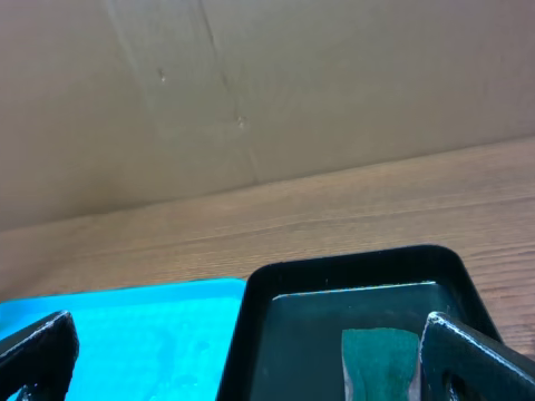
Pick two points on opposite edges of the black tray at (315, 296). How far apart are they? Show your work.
Real size: about 19.0 cm
Edges: (232, 341), (485, 310)
Size in the image = sqrt((485 - 232)^2 + (341 - 310)^2) = 255 px
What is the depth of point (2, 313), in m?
0.492
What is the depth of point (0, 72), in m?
0.651
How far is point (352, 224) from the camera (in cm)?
46.2
